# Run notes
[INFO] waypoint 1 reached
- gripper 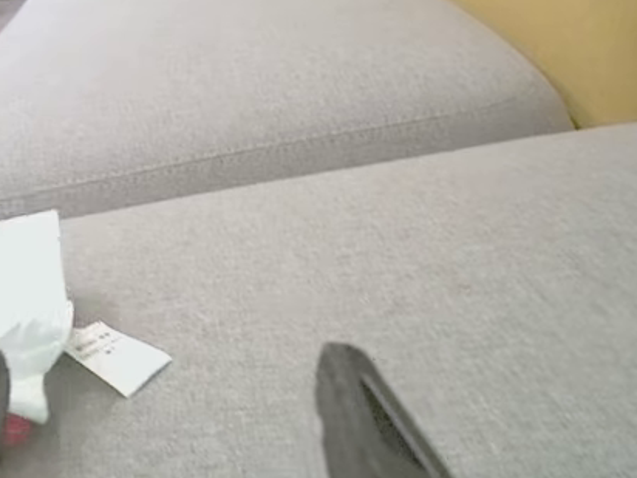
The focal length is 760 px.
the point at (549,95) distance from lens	0.621 m.
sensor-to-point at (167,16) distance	0.811 m.
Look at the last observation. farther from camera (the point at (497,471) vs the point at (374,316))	The point at (374,316).
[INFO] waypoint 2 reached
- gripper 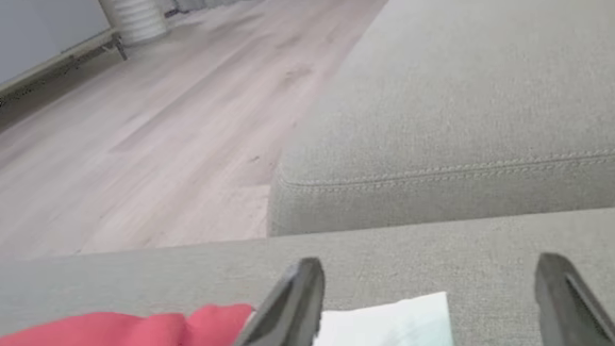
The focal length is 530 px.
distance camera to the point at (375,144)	0.478 m.
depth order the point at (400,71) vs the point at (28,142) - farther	The point at (28,142).
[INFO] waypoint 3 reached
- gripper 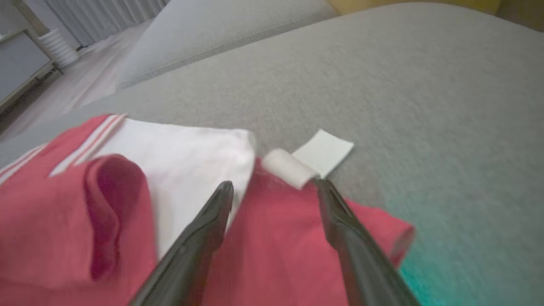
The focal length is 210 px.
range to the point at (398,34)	0.203 m.
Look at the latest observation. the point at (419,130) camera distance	0.123 m.
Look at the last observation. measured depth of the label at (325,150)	0.127 m.
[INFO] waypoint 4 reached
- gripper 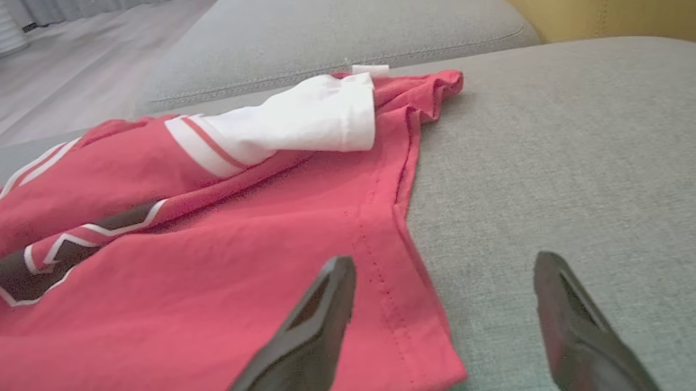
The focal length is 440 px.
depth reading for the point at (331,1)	0.706 m.
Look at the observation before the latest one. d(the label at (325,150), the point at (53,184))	0.136 m.
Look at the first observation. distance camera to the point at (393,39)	0.666 m.
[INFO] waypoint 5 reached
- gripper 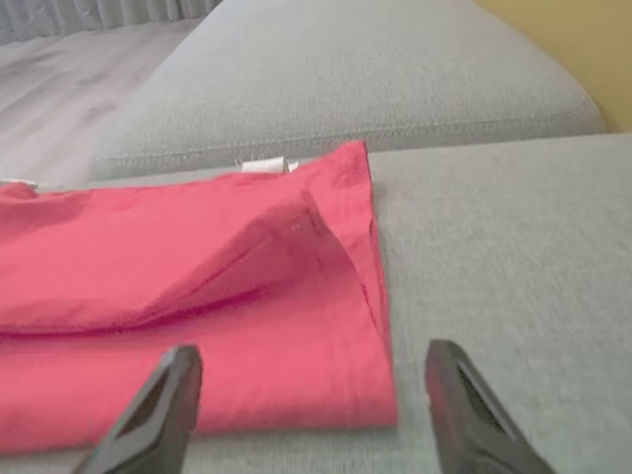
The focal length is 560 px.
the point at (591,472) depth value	0.155 m.
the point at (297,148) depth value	0.563 m.
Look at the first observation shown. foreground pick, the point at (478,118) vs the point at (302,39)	The point at (478,118).
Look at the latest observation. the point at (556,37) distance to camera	0.755 m.
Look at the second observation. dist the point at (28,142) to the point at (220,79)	0.705 m.
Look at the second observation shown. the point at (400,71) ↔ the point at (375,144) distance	0.134 m.
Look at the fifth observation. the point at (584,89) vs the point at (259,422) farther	The point at (584,89).
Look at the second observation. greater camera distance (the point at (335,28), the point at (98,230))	The point at (335,28).
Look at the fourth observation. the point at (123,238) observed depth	0.206 m.
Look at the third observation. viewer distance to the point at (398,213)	0.098 m.
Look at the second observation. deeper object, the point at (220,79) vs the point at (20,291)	The point at (220,79).
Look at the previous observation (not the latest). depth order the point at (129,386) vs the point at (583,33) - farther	The point at (583,33).
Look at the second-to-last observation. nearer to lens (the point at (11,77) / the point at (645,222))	The point at (645,222).
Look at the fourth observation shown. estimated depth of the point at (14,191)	0.251 m.
